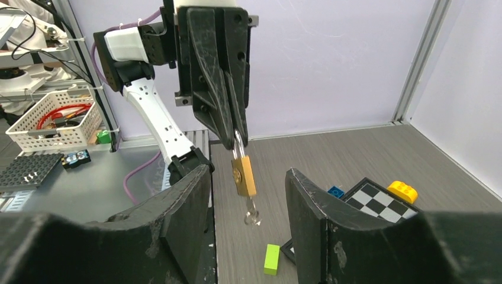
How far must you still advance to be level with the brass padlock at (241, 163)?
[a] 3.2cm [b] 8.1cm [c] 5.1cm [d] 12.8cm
a
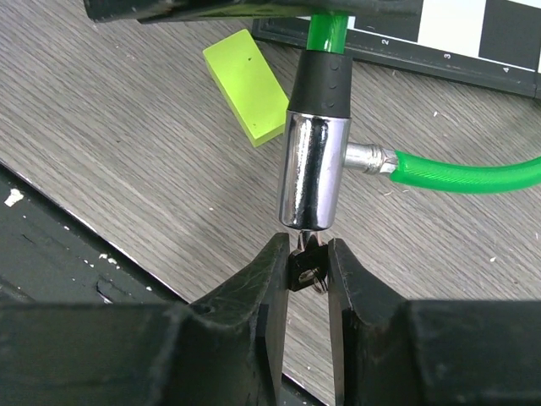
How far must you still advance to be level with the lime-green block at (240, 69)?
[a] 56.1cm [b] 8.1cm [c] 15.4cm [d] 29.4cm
b
